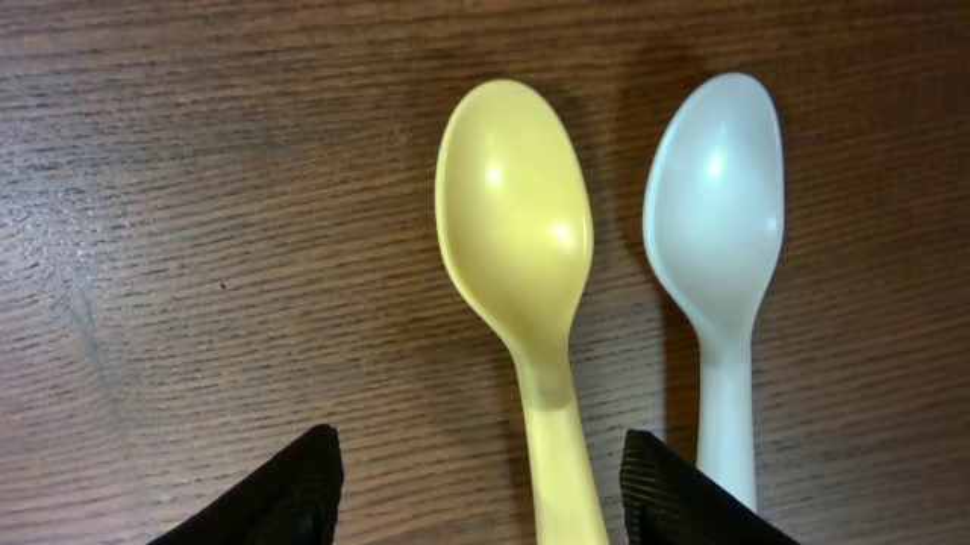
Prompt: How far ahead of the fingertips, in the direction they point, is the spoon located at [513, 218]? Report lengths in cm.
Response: Roughly 2.3 cm

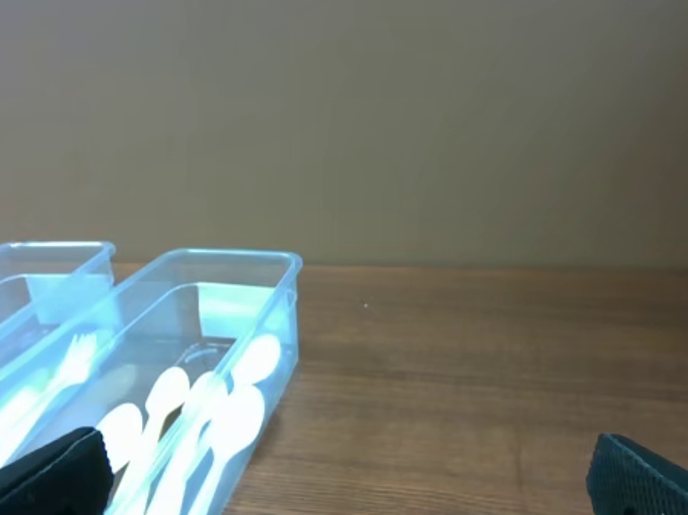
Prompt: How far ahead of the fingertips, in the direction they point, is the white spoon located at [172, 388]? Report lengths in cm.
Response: Roughly 25.2 cm

